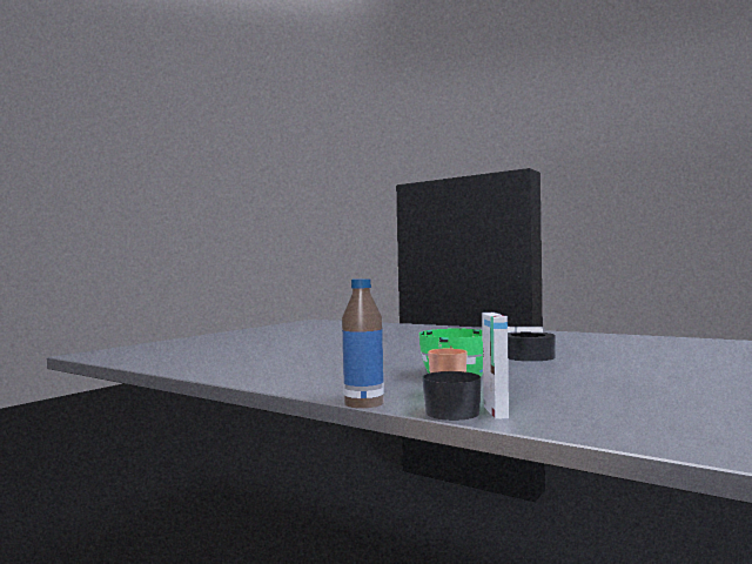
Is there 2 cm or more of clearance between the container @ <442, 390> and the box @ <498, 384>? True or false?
false
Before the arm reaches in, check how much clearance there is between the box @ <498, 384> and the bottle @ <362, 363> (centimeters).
15
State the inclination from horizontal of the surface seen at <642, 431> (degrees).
0
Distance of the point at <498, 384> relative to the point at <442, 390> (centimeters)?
8
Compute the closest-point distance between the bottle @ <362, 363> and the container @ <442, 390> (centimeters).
7
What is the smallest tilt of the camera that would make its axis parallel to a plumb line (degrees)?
88
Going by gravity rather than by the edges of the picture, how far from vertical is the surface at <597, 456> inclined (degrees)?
1
